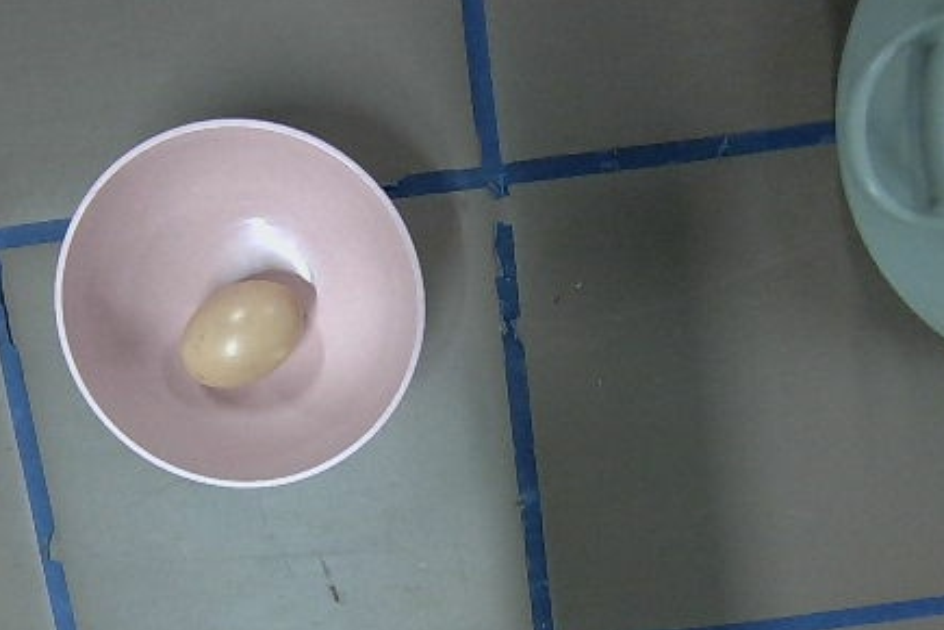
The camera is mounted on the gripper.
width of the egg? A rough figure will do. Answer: approx. 56 mm
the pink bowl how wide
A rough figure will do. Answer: approx. 148 mm
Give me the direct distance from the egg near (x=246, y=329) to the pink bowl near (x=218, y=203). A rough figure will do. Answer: approx. 60 mm
